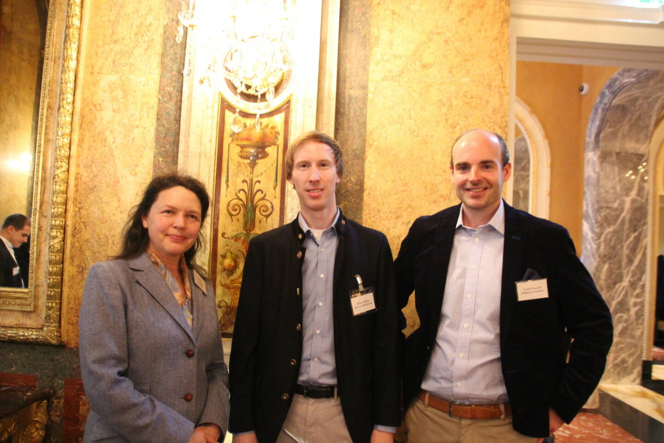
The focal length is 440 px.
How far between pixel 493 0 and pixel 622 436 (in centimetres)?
407

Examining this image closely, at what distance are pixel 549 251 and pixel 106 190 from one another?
2.29m

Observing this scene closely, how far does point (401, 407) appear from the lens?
7.52ft

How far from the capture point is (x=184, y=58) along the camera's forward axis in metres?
2.53

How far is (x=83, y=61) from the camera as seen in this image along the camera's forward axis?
8.31 ft

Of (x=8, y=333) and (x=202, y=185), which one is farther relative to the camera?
(x=8, y=333)

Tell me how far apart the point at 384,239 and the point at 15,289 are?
2152 mm

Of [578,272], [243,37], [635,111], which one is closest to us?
[578,272]

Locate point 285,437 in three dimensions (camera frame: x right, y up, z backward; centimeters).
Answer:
(-17, -81, -167)

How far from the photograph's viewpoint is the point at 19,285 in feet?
8.30

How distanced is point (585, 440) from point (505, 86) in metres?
3.44

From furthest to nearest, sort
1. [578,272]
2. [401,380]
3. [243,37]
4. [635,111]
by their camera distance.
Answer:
[635,111]
[243,37]
[401,380]
[578,272]

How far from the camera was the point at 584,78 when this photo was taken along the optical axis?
5.88 metres

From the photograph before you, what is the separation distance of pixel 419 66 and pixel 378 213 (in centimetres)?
86

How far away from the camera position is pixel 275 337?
5.49ft

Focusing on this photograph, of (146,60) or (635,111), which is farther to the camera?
(635,111)

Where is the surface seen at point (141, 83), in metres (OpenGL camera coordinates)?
(-1.08, 0.78, -2.52)

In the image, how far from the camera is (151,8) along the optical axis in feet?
8.34

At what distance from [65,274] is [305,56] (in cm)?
182

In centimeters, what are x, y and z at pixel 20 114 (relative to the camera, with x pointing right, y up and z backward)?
(-179, 61, -254)

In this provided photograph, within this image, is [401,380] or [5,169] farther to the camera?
[5,169]

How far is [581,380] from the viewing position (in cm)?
164

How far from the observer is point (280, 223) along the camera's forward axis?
2.44m
